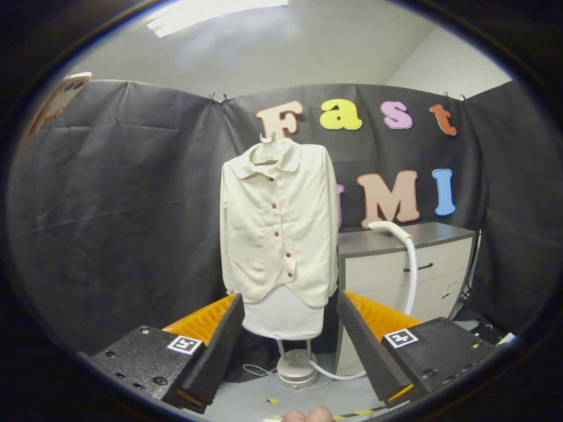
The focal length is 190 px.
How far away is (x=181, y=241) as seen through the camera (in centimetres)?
71.7

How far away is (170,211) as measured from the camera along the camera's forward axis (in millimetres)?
698

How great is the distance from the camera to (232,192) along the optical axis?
696mm

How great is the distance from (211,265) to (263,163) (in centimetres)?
55.8

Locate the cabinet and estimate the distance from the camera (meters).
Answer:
[377, 273], 0.523 meters

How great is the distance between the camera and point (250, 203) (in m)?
0.678

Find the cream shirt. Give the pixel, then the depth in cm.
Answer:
(278, 225), 63.8 cm

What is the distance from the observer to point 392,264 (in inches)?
20.15

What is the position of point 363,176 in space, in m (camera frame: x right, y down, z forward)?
(0.433, -0.216, 0.937)

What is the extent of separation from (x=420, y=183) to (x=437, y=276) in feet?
2.117

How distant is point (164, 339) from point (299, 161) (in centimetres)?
64.9

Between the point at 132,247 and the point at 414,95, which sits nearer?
the point at 132,247

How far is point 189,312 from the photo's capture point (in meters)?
0.646

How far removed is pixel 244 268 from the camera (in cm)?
66.5

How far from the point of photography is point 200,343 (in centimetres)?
6.5

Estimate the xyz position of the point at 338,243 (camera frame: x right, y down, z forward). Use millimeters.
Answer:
(214, 139, 688)

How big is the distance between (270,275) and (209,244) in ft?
1.170

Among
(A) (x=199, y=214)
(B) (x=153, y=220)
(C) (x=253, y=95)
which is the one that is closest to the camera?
(B) (x=153, y=220)

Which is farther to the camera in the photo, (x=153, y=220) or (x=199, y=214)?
(x=199, y=214)
